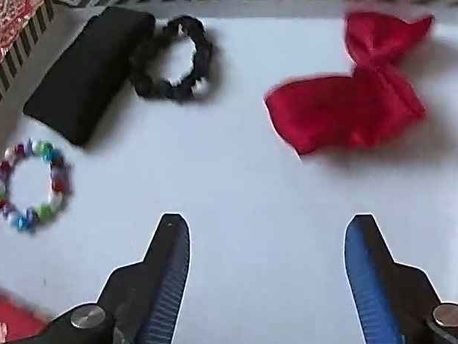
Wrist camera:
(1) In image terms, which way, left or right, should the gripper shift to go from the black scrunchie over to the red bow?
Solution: Right
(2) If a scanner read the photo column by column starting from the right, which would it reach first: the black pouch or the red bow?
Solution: The red bow
